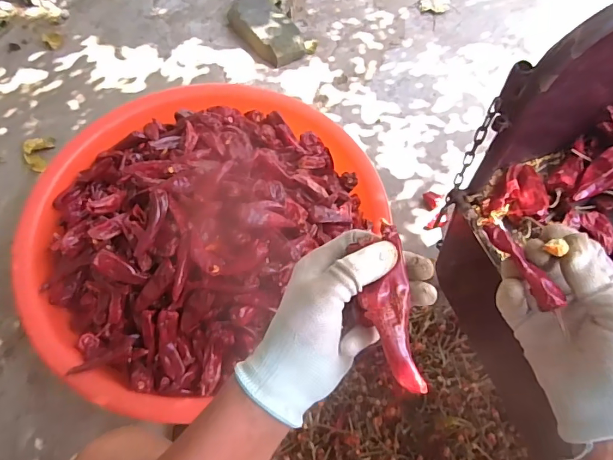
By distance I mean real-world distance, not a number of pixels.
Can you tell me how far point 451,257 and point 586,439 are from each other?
378mm

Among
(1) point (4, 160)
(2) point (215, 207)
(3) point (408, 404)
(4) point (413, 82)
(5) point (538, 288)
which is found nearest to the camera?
(5) point (538, 288)

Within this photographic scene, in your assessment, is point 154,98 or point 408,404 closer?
point 408,404

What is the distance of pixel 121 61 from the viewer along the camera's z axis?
1113 millimetres

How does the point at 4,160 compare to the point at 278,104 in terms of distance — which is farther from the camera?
the point at 4,160

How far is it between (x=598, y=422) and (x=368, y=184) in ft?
1.756

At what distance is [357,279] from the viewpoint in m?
0.276

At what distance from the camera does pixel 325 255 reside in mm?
316

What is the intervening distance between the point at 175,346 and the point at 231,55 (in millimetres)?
809

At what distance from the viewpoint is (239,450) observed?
281 mm

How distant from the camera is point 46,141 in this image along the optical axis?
1.003 meters

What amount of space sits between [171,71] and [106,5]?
34.6 centimetres

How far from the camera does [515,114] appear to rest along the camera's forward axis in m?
0.407

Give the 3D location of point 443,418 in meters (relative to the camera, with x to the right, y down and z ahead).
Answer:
(0.212, 0.291, 0.667)

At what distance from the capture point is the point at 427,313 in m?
0.803

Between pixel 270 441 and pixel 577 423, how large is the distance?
0.194 meters

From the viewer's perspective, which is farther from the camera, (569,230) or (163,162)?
(163,162)

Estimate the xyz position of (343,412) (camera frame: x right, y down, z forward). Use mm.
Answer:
(62, 305, 721)

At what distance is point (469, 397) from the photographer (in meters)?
0.700

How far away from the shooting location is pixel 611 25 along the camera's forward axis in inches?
13.14

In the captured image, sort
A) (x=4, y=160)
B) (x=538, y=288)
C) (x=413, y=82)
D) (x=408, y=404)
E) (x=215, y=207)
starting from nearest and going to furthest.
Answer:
(x=538, y=288), (x=215, y=207), (x=408, y=404), (x=4, y=160), (x=413, y=82)

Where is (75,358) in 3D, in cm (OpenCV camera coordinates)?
(-33.5, 18.7, 62.5)

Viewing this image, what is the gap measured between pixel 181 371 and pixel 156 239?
189 mm
